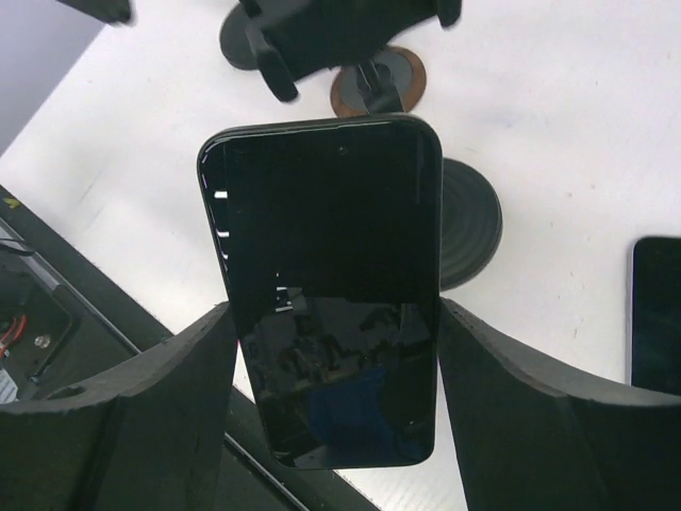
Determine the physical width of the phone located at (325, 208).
7 cm
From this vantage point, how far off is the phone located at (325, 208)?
13 cm
